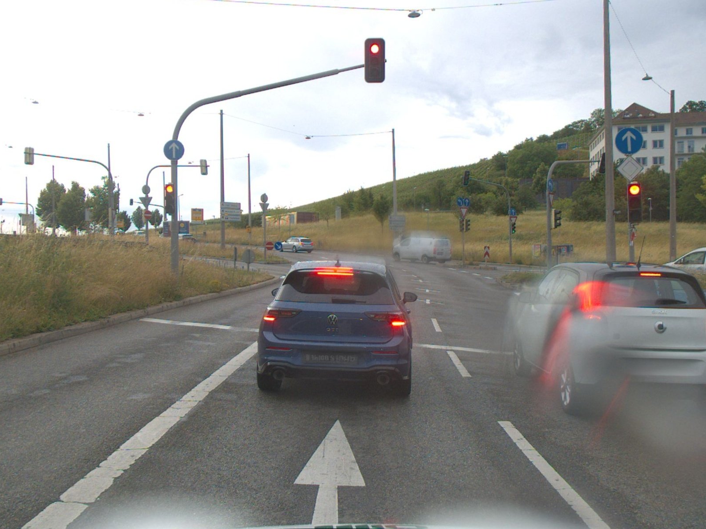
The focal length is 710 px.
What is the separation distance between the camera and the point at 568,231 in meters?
79.4

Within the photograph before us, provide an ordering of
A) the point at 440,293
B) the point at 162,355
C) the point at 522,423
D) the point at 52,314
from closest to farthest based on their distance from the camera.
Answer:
the point at 522,423 → the point at 162,355 → the point at 52,314 → the point at 440,293

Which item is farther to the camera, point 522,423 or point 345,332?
point 345,332

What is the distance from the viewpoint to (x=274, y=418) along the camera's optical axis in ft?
24.2

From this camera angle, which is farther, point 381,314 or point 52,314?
point 52,314

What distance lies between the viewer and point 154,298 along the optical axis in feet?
57.6

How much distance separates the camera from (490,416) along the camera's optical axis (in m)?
7.06

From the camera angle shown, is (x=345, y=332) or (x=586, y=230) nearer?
(x=345, y=332)

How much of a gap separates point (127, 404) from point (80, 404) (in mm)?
506

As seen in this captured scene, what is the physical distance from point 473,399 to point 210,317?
928 centimetres

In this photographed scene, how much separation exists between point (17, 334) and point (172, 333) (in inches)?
115

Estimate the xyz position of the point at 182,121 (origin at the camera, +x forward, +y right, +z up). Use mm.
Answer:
(20564, -4958, 3968)

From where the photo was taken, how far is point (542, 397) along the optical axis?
822 cm

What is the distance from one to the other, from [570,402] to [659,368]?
0.96m

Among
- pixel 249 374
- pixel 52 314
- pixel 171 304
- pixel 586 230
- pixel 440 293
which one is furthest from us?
pixel 586 230

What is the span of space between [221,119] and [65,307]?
49.6 meters

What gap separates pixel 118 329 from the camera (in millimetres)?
13485

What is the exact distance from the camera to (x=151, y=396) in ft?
24.8

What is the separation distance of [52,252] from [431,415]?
9.95 metres

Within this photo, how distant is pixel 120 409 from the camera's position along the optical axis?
701 cm

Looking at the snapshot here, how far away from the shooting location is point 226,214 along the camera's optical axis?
6093 cm

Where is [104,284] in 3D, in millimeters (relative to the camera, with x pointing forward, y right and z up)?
(14489, -5091, -385)

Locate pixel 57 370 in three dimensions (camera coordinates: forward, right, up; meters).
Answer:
(8.96, -3.76, -1.28)
